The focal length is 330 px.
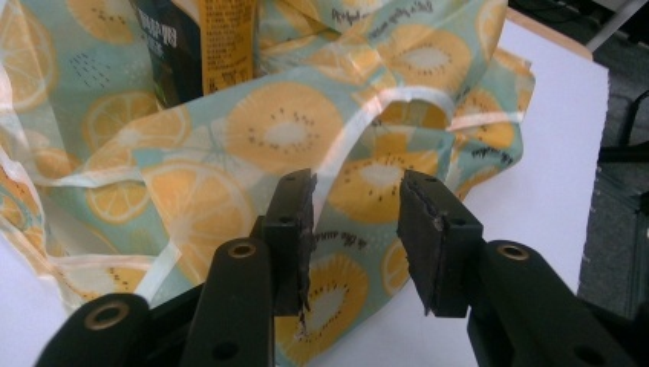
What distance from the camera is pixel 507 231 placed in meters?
0.214

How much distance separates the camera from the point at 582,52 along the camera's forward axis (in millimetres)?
373

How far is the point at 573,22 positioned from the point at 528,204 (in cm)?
189.0

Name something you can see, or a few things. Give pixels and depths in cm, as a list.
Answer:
- bag (192, 190): 11.3 cm
- bottle (204, 46): 13.3 cm
- pale strap (348, 144): 13.5 cm

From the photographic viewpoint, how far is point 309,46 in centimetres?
23.3

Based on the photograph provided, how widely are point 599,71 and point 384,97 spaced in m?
0.307

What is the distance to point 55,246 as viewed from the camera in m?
0.120

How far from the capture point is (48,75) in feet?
0.490

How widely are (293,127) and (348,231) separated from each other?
4.8cm

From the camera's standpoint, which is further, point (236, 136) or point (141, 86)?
point (141, 86)

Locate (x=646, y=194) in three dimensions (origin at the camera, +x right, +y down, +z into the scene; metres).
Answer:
(1.065, 0.039, 1.092)

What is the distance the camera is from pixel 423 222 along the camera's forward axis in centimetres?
8.4

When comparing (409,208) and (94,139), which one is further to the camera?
(94,139)

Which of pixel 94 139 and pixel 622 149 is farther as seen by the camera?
pixel 622 149

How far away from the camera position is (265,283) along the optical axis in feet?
0.199

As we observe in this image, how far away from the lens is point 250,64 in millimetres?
158

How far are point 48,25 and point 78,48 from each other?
1.3 cm

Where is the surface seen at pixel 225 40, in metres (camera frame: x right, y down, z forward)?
(-0.040, -0.058, 0.134)
